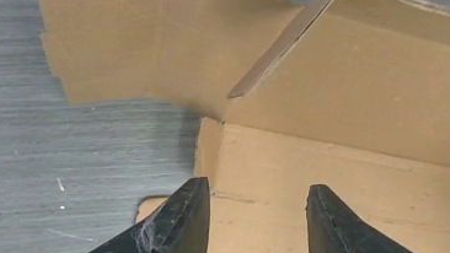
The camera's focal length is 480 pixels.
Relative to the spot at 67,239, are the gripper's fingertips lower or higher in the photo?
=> In the photo, the gripper's fingertips appear higher than the spot at 67,239.
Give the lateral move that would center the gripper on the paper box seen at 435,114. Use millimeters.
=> For the paper box seen at 435,114: 117 mm right.
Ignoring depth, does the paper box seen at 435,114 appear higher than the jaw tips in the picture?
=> Yes.
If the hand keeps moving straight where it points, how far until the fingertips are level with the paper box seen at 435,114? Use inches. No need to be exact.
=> 5 in forward.
